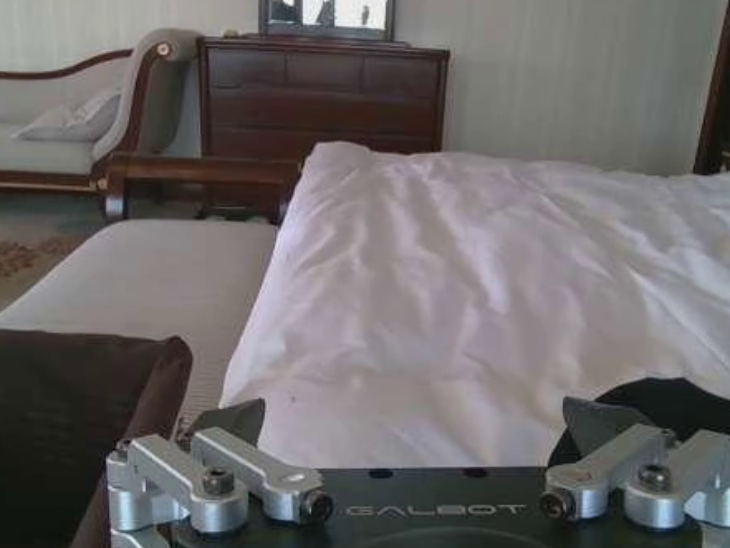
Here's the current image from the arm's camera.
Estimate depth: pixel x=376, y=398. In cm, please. 48.6 cm.
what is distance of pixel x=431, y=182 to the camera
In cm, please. 131.9 cm.
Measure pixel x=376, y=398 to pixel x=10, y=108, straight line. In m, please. 3.379 m.
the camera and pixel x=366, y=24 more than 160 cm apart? Yep.
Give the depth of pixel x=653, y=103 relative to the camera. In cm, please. 352.6 cm.
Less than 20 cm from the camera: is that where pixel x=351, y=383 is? Nope.
